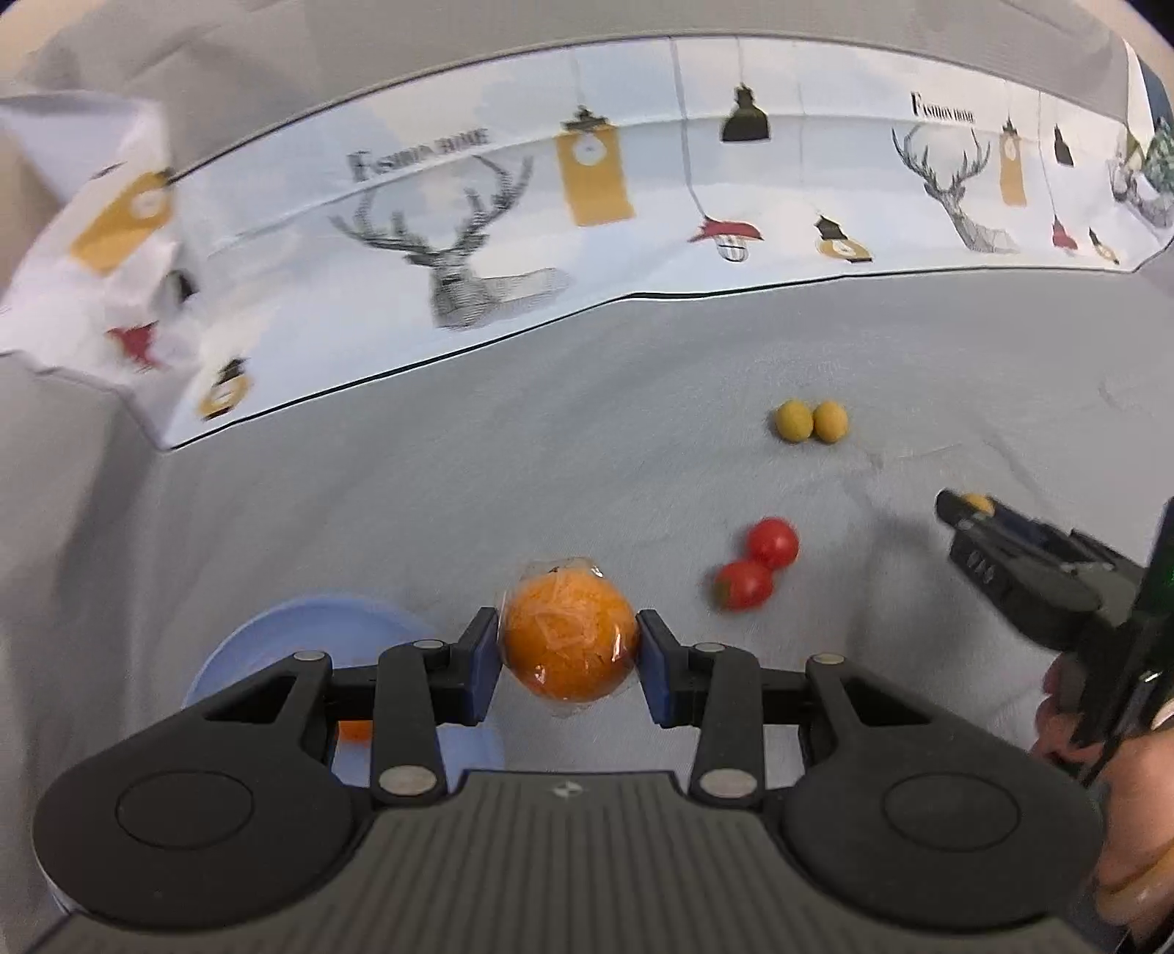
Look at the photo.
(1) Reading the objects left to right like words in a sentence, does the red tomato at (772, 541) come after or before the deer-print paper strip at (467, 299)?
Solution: after
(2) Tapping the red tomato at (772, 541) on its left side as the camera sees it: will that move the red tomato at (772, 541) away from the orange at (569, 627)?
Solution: yes
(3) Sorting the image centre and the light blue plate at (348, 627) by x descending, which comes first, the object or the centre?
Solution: the centre
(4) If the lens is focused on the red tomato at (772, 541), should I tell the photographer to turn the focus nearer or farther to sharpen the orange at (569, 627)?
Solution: nearer
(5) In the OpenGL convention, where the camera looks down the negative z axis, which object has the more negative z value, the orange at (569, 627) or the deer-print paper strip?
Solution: the deer-print paper strip
